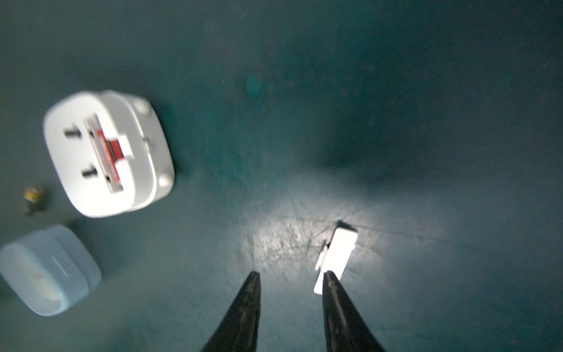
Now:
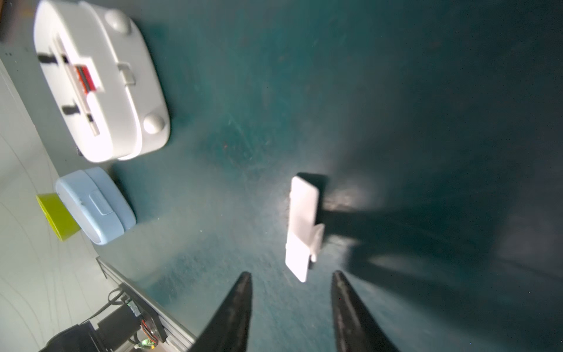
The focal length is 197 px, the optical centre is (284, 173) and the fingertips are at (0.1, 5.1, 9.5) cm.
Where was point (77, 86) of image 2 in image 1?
[101, 155]
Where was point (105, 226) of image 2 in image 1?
[69, 287]
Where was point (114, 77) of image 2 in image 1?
[141, 147]
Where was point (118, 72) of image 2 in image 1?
[143, 143]
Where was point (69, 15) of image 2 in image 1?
[111, 106]
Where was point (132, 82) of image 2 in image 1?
[152, 150]
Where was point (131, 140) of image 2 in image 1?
[148, 193]
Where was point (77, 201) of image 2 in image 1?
[37, 264]
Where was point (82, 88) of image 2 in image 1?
[108, 156]
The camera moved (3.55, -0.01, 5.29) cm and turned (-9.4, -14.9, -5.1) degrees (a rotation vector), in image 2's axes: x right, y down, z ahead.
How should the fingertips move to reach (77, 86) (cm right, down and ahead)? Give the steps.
In image 1: (101, 155)
Lens distortion: small
Without the rotation = (101, 155) rotated by (9.4, 14.9, 5.1) degrees = (179, 116)
Parallax in x = 179 - 77 = 102 px
Pixels from centre = 179 - 284 = -105 px
Depth = (focal length × move right - pixels from centre × move ahead) / parallax = (197 × 3.55 - (-105) × 5.29) / 102 = (699.35 - (-555.45)) / 102 = 1254.8 / 102 = 12.3 cm
Right of the camera ≈ -13.0 cm
Down from the camera ≈ -5.0 cm
From the fingertips = (right, down, depth) - fingertips = (-13.0, -5.0, 12.3) - (0.1, 5.1, 9.5) = (-13.1, -10.1, 2.8) cm
Would the fingertips close on that exact spot? no
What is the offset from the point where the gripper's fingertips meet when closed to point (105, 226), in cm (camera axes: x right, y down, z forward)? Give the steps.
In image 1: (69, 287)
Lens distortion: small
Without the rotation = (69, 287) rotated by (9.4, 14.9, 5.1) degrees = (161, 218)
Parallax in x = 161 - 105 = 56 px
Pixels from centre = 161 - 284 = -123 px
Depth = (focal length × move right - pixels from centre × move ahead) / parallax = (197 × 3.55 - (-123) × 5.29) / 56 = (699.35 - (-650.67)) / 56 = 1350.02 / 56 = 24.1 cm
Right of the camera ≈ -22.0 cm
Down from the camera ≈ 6.1 cm
From the fingertips = (right, down, depth) - fingertips = (-22.0, 6.1, 24.1) - (0.1, 5.1, 9.5) = (-22.1, 1.0, 14.6) cm
Would the fingertips close on that exact spot? no
